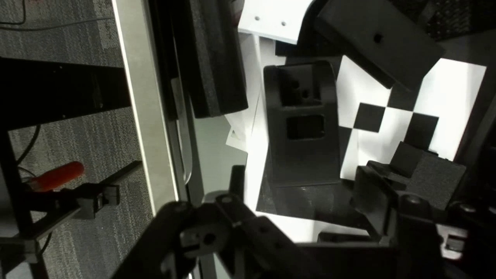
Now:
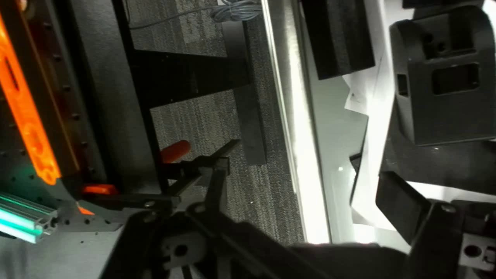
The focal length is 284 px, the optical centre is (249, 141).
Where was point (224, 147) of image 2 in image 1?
[120, 171]
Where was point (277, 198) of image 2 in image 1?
hidden
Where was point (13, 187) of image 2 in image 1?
out of view
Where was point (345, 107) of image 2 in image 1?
[227, 143]
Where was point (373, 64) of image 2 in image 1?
[247, 106]
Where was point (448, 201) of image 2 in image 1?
[317, 234]
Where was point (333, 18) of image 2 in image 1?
[202, 60]
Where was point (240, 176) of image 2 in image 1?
hidden
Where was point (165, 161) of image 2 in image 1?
[42, 188]
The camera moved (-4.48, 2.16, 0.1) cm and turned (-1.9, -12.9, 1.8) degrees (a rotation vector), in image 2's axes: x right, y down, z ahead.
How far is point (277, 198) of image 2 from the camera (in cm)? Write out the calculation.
Same point in image 1: hidden, so can't triangulate
Estimated depth ≈ 106.9 cm
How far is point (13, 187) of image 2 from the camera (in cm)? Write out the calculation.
Same point in image 1: out of view, so can't triangulate
Estimated depth ≈ 28.6 cm
